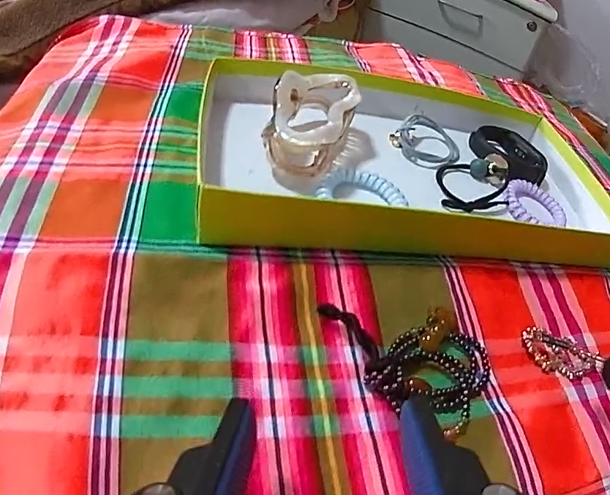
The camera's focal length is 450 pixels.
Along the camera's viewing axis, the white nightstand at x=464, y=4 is 33 in out.
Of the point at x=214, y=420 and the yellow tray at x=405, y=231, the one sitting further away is the yellow tray at x=405, y=231.
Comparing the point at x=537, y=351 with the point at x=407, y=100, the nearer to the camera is the point at x=537, y=351.
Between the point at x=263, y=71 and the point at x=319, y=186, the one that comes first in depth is the point at x=319, y=186.
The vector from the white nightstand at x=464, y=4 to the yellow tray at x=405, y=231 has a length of 34 in.
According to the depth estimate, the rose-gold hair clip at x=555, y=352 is 8 in from the camera.
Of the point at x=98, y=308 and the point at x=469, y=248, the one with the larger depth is the point at x=469, y=248.
